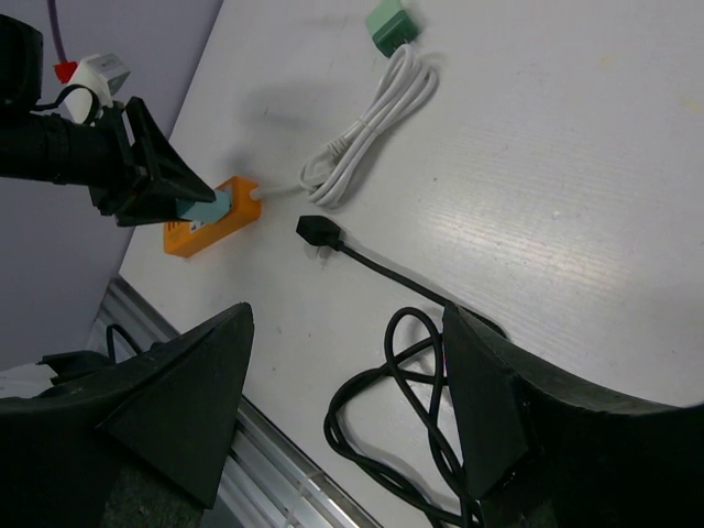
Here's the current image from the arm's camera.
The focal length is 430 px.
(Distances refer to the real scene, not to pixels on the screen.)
Q1. What is the direct line distance between the point at (450, 453) and the point at (88, 355)?
A1. approximately 38.1 cm

Q2. What's the z-distance of the point at (168, 497) from the camera?
A2. approximately 8.7 cm

Q3. distance from the point at (284, 200) to the point at (219, 68)?
A3. approximately 29.2 cm

Q4. Give me the range from the camera to the point at (557, 301).
A4. approximately 30.2 cm

Q5. Of the point at (88, 355) and the point at (219, 68), which lies nearer to the camera?
A5. the point at (88, 355)

Q6. Where along the depth axis is the point at (450, 453), counting from the camera?
A6. approximately 28.9 cm

Q7. Camera-to-point at (284, 200) range?
A7. approximately 49.4 cm

